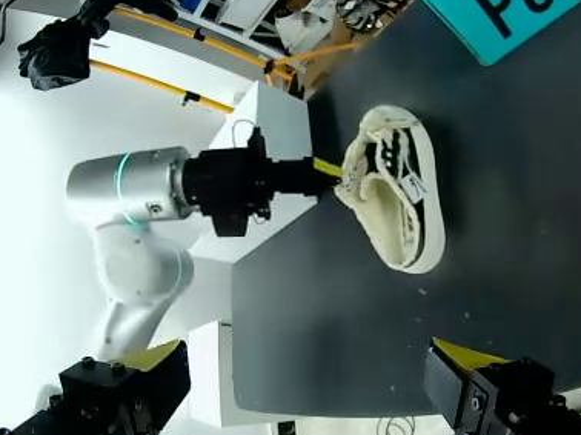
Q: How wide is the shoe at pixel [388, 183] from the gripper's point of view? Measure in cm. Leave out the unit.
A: 12.2
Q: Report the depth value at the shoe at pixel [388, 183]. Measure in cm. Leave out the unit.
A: 37.5
